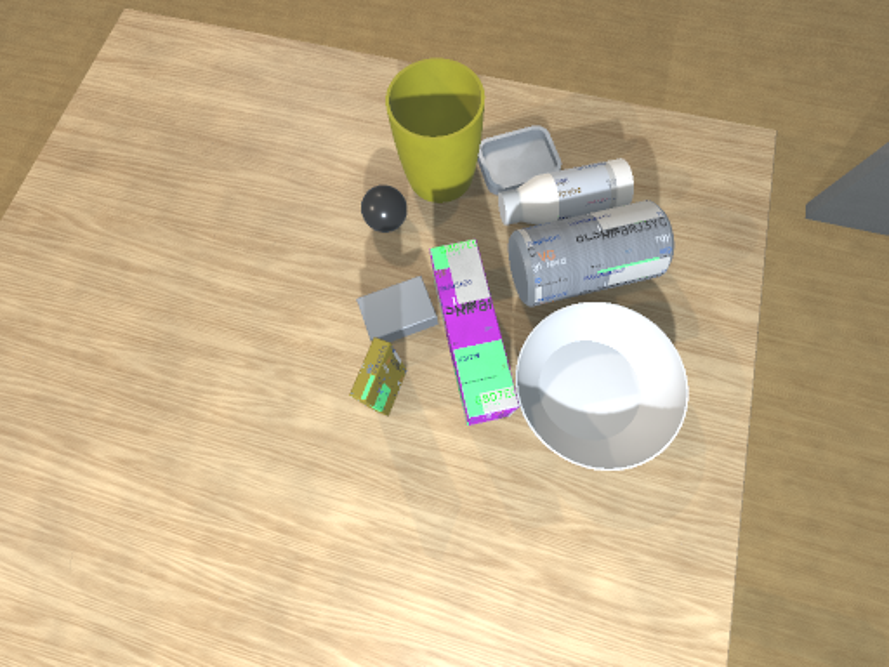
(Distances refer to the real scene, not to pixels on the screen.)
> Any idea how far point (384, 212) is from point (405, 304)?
0.085 metres
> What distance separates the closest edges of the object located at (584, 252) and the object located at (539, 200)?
0.008 metres
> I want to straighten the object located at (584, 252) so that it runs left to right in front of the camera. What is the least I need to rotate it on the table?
13 degrees
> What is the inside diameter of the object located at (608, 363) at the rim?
0.129 metres
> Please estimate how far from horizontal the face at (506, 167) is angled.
0 degrees
